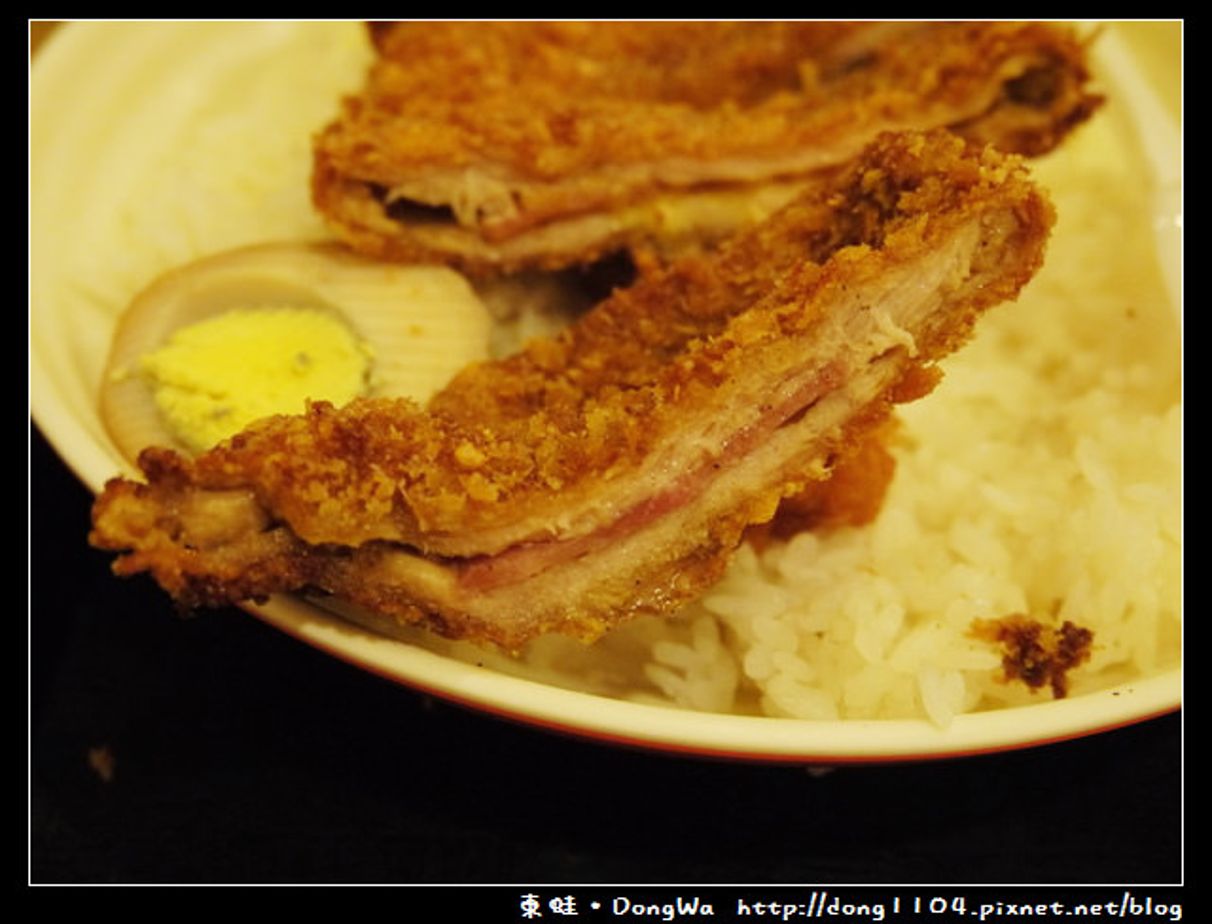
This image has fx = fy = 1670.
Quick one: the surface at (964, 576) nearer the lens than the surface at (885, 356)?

No

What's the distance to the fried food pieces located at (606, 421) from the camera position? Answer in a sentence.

From the lens, the fried food pieces located at (606, 421) is about 196 millimeters away.

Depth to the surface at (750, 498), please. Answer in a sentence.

The z-distance from the camera to the surface at (750, 498) is 196 millimeters.

